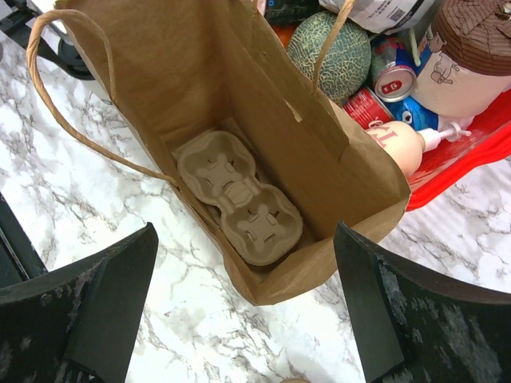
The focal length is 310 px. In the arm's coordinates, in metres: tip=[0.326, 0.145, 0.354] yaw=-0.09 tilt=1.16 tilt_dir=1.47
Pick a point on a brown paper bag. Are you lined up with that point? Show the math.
Brown paper bag: pixel (188, 68)
Where the gripper would land, going straight down: (247, 270)
Offset right in the picture: about -0.069 m
Offset up in the picture: about 0.222 m
Picture right, in the arm's axes = (cos(yaw), sin(yaw)) = (cos(-0.09), sin(-0.09)) = (0.996, -0.090)
Picture up, in the arm's axes = (-sin(yaw), cos(yaw)) = (0.090, 0.996)
Move = offset right * picture right + offset up * picture up = -0.069 * (0.996, -0.090) + 0.222 * (0.090, 0.996) = (-0.049, 0.227) m
New position = tip + move = (0.326, 0.145) + (-0.049, 0.227) = (0.277, 0.372) m
Length of the move = sqrt((-0.049)^2 + 0.227^2) = 0.232 m
Lined up (within 0.02 m)? 0.232 >= 0.02, so no
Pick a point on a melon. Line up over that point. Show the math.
Melon: pixel (345, 68)
Where the gripper would land, going straight down: (247, 270)
Offset right in the picture: about 0.125 m
Offset up in the picture: about 0.244 m
Picture right, in the arm's axes = (cos(yaw), sin(yaw)) = (cos(-0.09), sin(-0.09)) = (0.996, -0.090)
Picture up, in the arm's axes = (-sin(yaw), cos(yaw)) = (0.090, 0.996)
Move = offset right * picture right + offset up * picture up = 0.125 * (0.996, -0.090) + 0.244 * (0.090, 0.996) = (0.146, 0.232) m
New position = tip + move = (0.326, 0.145) + (0.146, 0.232) = (0.472, 0.377) m
Length of the move = sqrt(0.146^2 + 0.232^2) = 0.274 m
Lined up to begin with (within 0.02 m)? 0.274 >= 0.02, so no
